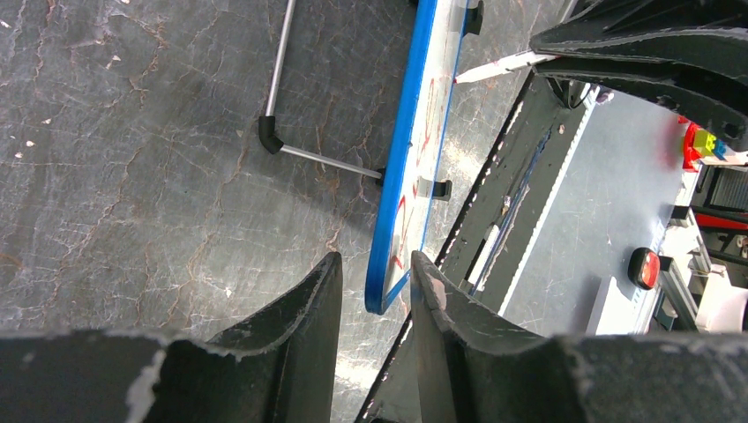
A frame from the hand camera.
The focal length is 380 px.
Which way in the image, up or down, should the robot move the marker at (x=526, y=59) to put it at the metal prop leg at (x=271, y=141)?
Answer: down
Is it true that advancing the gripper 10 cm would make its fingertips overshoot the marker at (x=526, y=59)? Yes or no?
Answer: No.
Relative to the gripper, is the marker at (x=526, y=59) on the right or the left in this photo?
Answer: right
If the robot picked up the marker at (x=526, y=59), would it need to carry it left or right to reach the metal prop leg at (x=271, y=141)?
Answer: left
